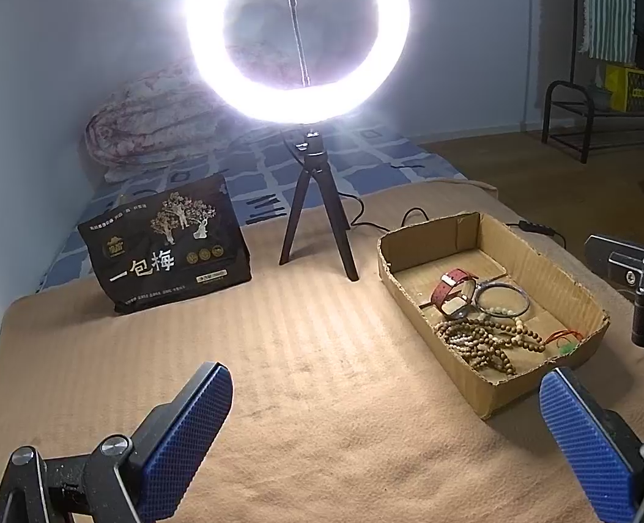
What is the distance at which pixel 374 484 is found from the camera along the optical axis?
11.15 inches

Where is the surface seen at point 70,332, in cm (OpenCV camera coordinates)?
(-41.6, 11.1, 50.6)

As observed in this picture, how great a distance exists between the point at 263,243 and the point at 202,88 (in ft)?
2.34

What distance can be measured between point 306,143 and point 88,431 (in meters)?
0.46

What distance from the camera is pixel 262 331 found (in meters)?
0.47

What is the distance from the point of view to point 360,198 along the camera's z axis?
719mm

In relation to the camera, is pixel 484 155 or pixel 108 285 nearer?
pixel 108 285

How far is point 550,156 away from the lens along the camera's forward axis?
5.345 ft

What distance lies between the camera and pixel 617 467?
55mm

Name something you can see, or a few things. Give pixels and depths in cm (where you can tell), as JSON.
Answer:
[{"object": "tripod", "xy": [314, 153], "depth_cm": 48.8}, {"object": "green pendant", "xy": [565, 343]}, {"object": "red-strapped watch", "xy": [452, 286], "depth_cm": 39.2}, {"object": "shallow cardboard box", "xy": [565, 279], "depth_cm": 36.6}, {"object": "black printed bag", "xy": [167, 245], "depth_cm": 51.9}, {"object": "metal bangle", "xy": [504, 300]}]

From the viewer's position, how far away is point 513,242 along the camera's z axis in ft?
1.46

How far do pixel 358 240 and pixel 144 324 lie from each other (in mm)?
358

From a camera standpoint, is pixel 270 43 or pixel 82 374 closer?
pixel 270 43

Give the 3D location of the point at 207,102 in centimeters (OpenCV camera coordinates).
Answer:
(-37.7, -49.5, 108.6)

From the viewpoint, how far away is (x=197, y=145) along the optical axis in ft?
3.78

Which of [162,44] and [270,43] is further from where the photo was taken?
[162,44]

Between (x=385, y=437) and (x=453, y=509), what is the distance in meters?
0.10

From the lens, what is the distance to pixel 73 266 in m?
0.72
